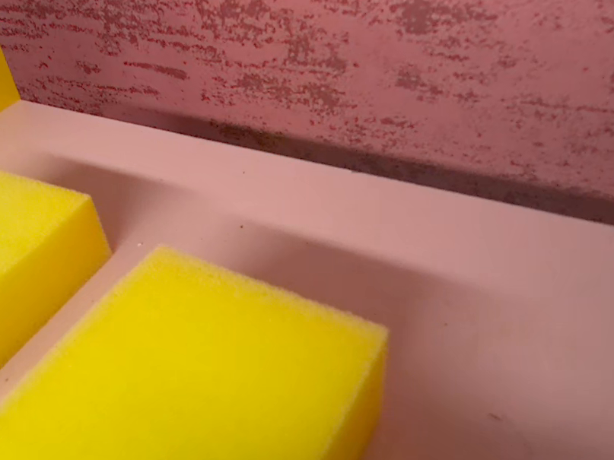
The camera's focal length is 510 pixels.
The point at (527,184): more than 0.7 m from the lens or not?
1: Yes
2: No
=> 2
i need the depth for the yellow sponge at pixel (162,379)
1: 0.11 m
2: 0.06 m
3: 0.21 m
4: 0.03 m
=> 1
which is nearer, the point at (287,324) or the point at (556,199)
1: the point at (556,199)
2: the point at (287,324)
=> 2
